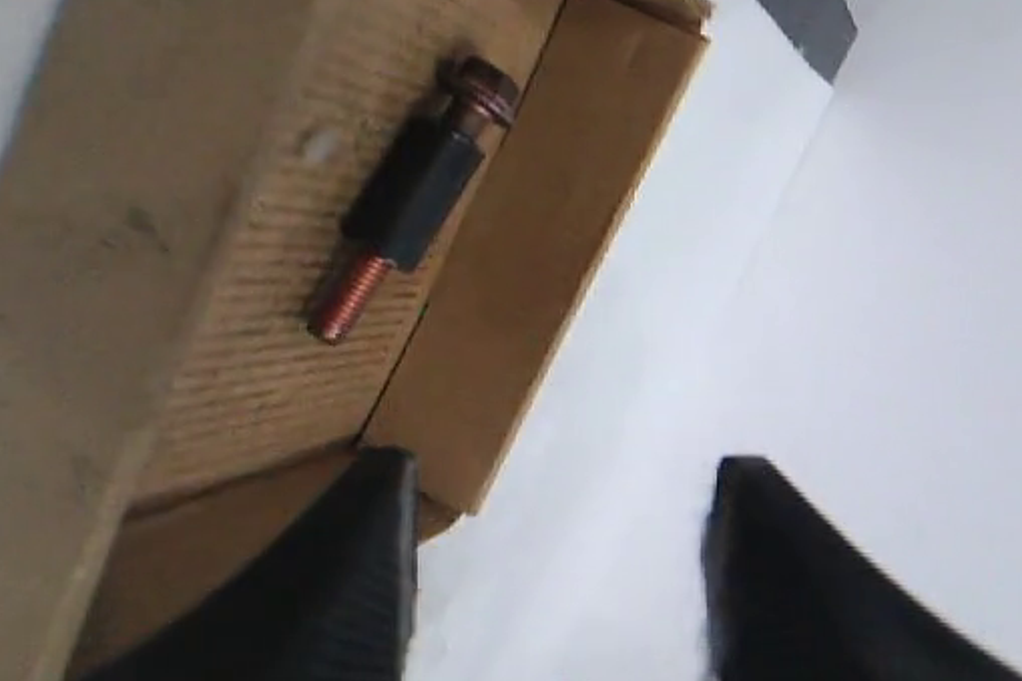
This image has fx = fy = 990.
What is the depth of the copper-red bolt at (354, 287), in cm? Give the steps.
Real span ~ 2.2 cm
Opposite edges: (321, 338), (375, 256)
Span in pixels = sqrt((375 - 321)**2 + (338 - 256)**2) = 98 px
Depth = focal length * real span / span in pixels = 990 * 2.2 / 98 = 22.2 cm
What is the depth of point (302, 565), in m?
0.09
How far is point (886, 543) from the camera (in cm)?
67.4
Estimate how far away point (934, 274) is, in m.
0.67
